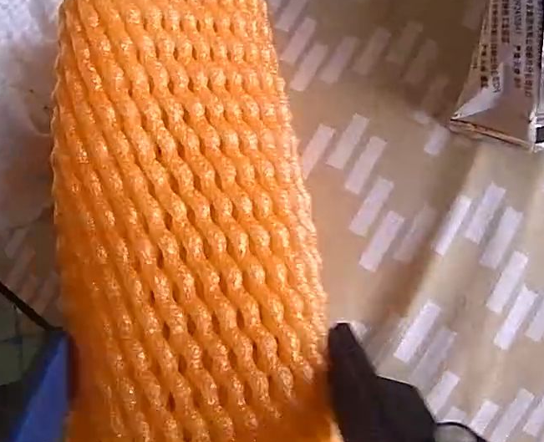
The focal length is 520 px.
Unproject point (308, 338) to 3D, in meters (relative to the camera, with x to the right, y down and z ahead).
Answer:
(0.008, 0.025, 0.110)

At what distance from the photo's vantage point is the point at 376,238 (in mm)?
142

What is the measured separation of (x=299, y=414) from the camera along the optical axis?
0.342ft

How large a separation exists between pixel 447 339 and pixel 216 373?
67 mm

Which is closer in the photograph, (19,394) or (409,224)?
(19,394)

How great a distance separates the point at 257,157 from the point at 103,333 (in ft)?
0.174

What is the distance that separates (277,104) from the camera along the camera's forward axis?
0.127 metres

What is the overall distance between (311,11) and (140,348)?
117mm

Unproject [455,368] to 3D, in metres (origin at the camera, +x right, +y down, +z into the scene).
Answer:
(0.051, 0.040, 0.131)

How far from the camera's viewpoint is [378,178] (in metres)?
0.145

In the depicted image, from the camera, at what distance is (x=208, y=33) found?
0.124 m

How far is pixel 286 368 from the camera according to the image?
0.348 ft

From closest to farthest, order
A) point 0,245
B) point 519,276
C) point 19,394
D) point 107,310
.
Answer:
point 19,394
point 107,310
point 519,276
point 0,245

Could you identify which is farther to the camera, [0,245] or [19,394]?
[0,245]

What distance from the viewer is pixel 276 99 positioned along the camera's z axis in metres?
0.127

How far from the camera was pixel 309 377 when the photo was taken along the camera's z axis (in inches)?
4.22

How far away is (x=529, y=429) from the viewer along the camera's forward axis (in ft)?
0.406

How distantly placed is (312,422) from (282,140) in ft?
0.216

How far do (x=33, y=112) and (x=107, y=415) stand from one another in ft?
0.315

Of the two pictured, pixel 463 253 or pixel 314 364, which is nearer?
pixel 314 364

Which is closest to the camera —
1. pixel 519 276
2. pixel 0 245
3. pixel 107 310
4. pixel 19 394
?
pixel 19 394

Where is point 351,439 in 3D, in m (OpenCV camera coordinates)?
(0.017, 0.043, 0.095)

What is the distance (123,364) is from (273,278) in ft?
0.122
